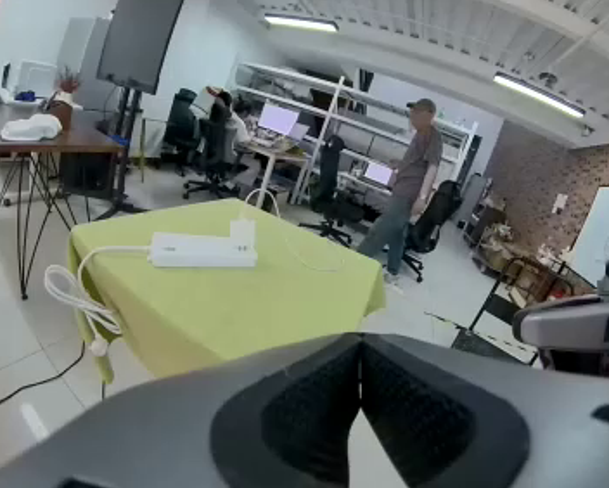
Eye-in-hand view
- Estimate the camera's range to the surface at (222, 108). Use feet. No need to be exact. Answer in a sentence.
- I'd estimate 8 ft.
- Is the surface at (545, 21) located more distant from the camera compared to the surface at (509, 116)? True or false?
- false
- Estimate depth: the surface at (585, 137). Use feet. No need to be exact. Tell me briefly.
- Maybe 8 ft.
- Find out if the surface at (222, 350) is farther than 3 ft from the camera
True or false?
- false
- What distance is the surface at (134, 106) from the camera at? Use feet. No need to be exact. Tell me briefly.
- Maybe 5 ft.
